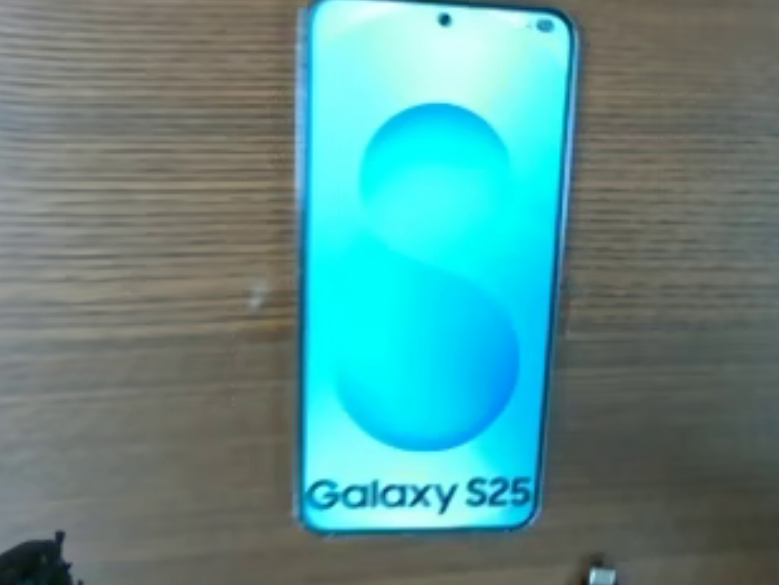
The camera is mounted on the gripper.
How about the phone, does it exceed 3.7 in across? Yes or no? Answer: No
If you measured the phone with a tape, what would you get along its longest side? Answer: About 5.7 in
